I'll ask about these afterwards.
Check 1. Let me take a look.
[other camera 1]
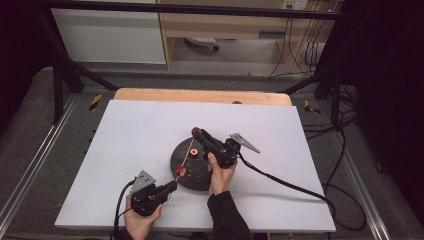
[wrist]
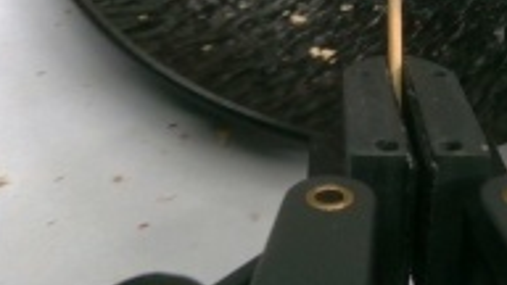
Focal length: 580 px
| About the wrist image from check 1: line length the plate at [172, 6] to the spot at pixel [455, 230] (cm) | 12.7 |
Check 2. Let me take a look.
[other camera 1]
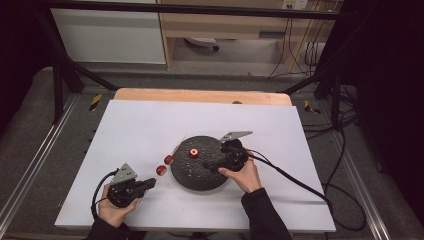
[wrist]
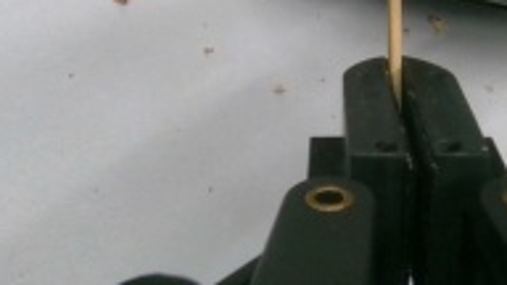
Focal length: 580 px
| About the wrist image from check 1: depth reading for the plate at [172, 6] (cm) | 17.5 |
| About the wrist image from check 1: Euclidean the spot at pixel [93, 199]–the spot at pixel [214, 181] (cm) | 3.1 |
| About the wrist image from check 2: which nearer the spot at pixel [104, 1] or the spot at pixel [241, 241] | spot at pixel [241, 241] |
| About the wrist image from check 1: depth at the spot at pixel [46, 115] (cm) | 16.5 |
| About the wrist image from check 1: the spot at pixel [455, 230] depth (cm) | 7.1 |
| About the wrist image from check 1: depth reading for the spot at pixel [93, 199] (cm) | 15.3 |
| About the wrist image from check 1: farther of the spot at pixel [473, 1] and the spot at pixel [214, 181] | spot at pixel [473, 1] |
